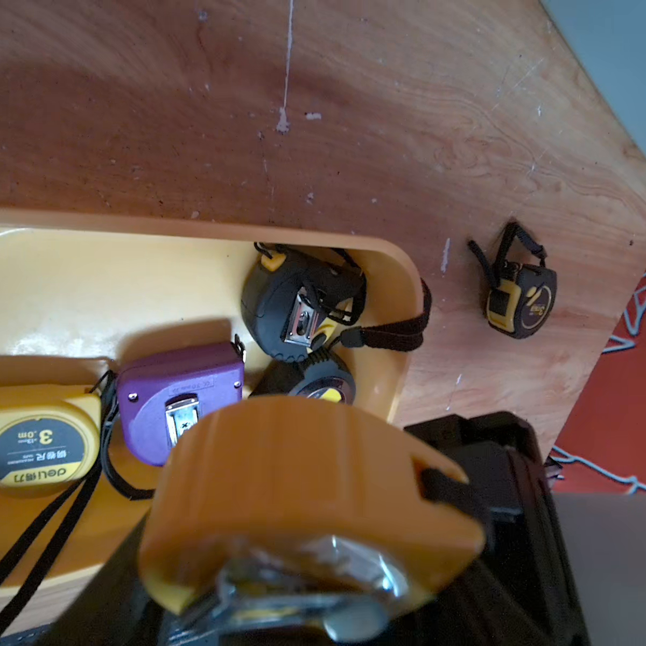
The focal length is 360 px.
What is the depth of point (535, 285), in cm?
32.1
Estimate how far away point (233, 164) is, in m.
0.201
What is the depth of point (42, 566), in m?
0.073
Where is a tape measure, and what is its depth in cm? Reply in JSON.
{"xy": [522, 294], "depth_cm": 31.8}
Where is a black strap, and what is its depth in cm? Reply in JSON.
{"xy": [400, 335], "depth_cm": 21.6}
